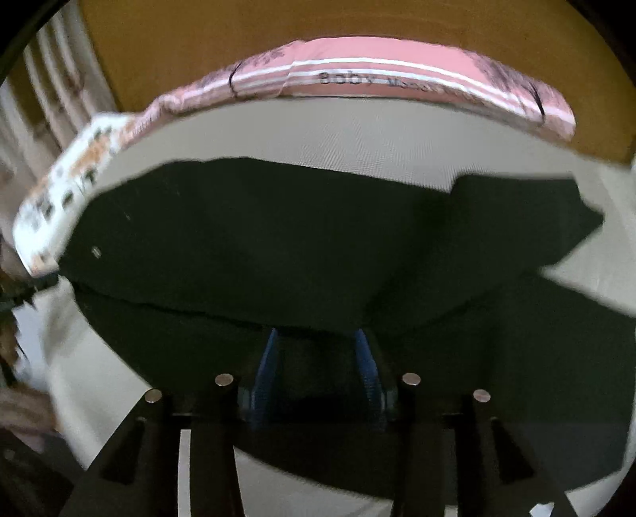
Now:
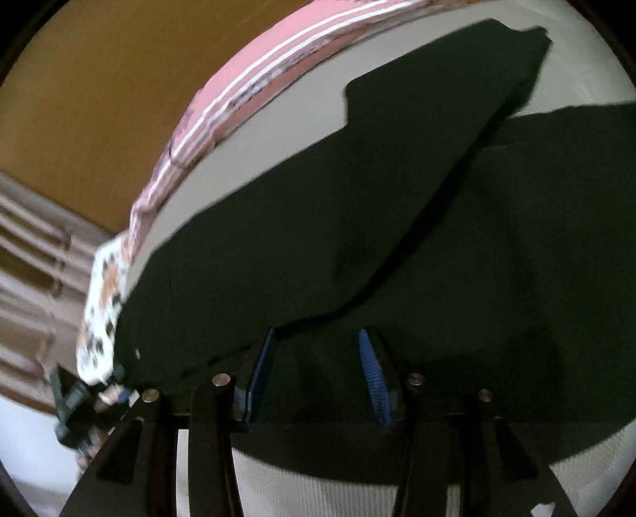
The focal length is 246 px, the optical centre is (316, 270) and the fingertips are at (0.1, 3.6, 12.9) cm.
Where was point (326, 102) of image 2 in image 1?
[411, 142]
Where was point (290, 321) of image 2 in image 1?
[303, 325]
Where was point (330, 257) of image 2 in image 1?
[368, 294]
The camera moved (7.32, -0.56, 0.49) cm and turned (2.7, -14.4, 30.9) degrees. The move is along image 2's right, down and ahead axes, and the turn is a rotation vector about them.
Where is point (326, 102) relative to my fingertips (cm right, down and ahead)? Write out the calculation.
Same point in image 1: (411, 142)
Lens distortion: noticeable, but triangulation still works here
Corrected for the turn = (411, 142) rotated by (-2.7, 14.4, -30.9) degrees = (397, 95)
Parallax in x = 397 - 326 = 71 px
Pixels from centre = 397 - 316 = 81 px
Depth = (focal length * move right - pixels from centre * move ahead) / parallax = (246 * 7.32 - 81 * 0.49) / 71 = (1800.72 - 39.69) / 71 = 1761.03 / 71 = 24.8 cm
Right of the camera ~ 1.1 cm
Down from the camera ~ -20.4 cm
Offset = (right, down, depth) - fingertips = (1.1, -20.4, 24.8) - (0.1, 3.6, 12.9) = (1.0, -24.0, 11.9) cm
Between the fingers? no
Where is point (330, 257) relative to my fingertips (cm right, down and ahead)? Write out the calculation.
Same point in image 1: (368, 294)
Lens distortion: small
Corrected for the turn = (368, 294) rotated by (-2.7, 14.4, -30.9) degrees = (444, 257)
Parallax in x = 444 - 330 = 114 px
Pixels from centre = 444 - 316 = 128 px
Depth = (focal length * move right - pixels from centre * move ahead) / parallax = (246 * 7.32 - 128 * 0.49) / 114 = (1800.72 - 62.72) / 114 = 1738 / 114 = 15.2 cm
Right of the camera = (x - centre x) * depth / focal length = (330 - 316) * 15.2 / 246 = 0.9 cm
Down from the camera = (y - centre y) * depth / focal length = (257 - 270) * 15.2 / 246 = -0.8 cm
Offset = (right, down, depth) - fingertips = (0.9, -0.8, 15.2) - (0.1, 3.6, 12.9) = (0.8, -4.4, 2.3) cm
Between the fingers? no
